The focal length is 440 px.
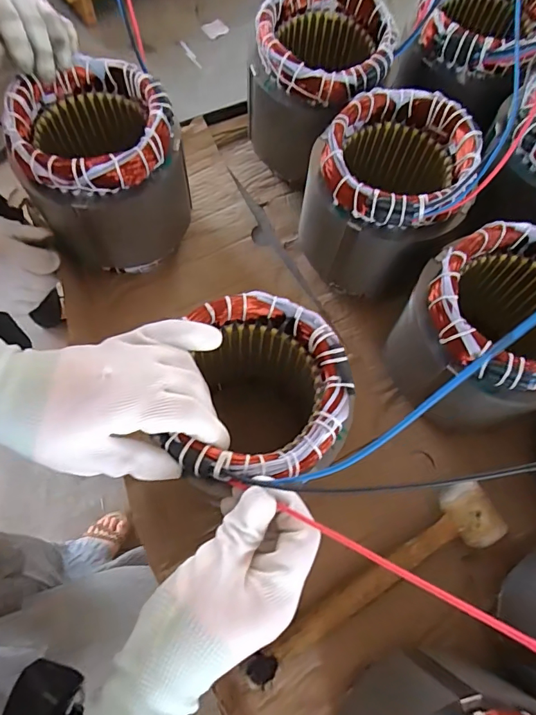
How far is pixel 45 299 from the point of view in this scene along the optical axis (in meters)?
0.458

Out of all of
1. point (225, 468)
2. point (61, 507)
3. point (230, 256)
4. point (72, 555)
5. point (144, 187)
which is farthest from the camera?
point (61, 507)

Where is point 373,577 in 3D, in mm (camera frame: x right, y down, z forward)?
(94, 195, 387)

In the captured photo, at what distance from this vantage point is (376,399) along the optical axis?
0.469 metres

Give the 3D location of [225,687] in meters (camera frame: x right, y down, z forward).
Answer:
(-0.035, 0.271, 0.358)

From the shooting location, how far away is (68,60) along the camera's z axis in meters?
0.391

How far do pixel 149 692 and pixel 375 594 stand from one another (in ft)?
0.748

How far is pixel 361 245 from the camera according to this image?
1.331 feet

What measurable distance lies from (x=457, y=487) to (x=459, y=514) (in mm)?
23

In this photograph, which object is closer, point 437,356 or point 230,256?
point 437,356

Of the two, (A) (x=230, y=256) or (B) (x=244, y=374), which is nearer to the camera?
(B) (x=244, y=374)

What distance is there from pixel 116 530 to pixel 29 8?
3.529 feet

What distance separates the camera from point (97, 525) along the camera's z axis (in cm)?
113.6

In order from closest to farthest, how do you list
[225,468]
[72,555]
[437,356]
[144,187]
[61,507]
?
[225,468] < [437,356] < [144,187] < [72,555] < [61,507]

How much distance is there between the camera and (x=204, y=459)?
0.907 ft

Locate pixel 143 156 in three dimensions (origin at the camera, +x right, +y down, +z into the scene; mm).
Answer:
(-109, -176, 382)

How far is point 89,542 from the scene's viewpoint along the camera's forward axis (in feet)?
3.635

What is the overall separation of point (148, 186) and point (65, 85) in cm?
12.8

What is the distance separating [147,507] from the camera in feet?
1.520

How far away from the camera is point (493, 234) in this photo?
0.361 metres

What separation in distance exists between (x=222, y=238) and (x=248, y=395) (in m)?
0.203

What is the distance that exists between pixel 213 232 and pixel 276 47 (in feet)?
0.662
